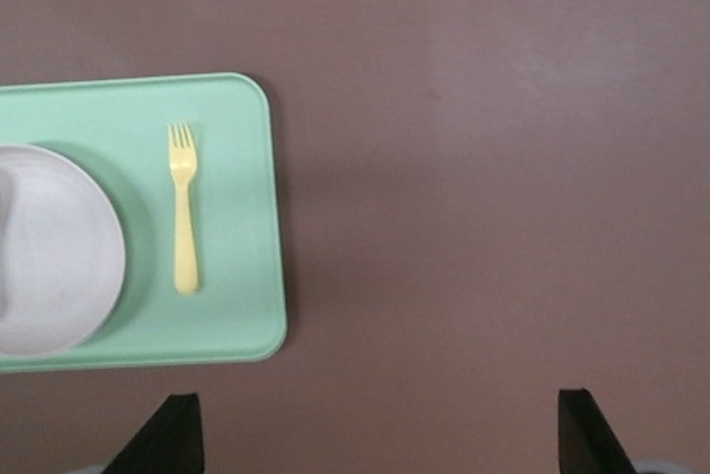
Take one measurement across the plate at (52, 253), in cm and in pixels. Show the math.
Actual size ≈ 19.9 cm
Edges: (20, 145), (20, 355)
Apparent size = 355 - 145 = 210 px
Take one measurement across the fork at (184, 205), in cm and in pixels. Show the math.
Actual size ≈ 15.6 cm
Edges: (181, 124), (188, 292)
Apparent size = sqrt((188 - 181)^2 + (292 - 124)^2) = 168 px
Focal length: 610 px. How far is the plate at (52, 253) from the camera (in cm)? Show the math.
Depth = focal length * actual size / apparent size = 610 * 19.9 / 210 = 57.8 cm
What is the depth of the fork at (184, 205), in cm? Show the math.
Depth = focal length * actual size / apparent size = 610 * 15.6 / 168 = 56.6 cm
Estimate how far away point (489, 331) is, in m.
0.570
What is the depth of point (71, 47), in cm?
55.0
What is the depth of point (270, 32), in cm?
54.5
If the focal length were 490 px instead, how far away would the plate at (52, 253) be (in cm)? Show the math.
Depth = focal length * actual size / apparent size = 490 * 19.9 / 210 = 46.4 cm
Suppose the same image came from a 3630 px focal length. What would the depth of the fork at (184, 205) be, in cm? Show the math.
Depth = focal length * actual size / apparent size = 3630 * 15.6 / 168 = 337.1 cm
